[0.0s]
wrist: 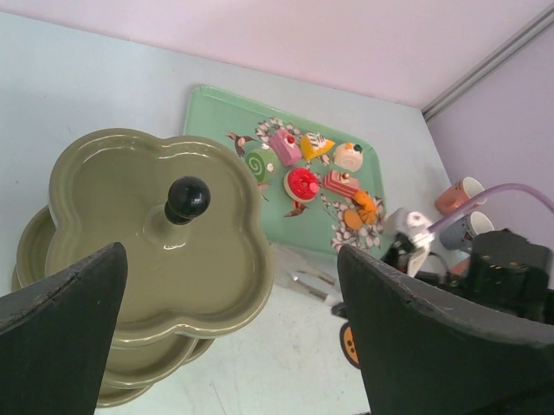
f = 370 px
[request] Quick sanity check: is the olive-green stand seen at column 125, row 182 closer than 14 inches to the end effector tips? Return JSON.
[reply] {"answer": true}
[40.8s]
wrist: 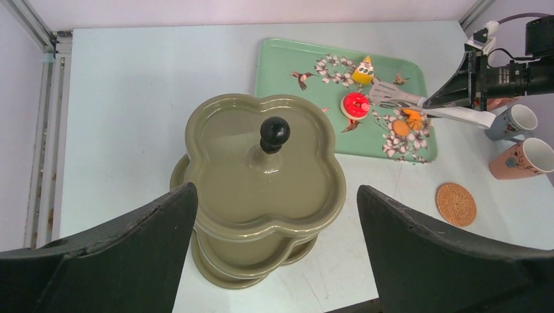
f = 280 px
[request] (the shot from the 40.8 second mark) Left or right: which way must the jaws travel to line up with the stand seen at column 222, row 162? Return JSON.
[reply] {"answer": "left"}
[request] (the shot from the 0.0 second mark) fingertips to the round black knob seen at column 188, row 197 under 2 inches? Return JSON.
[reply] {"answer": false}
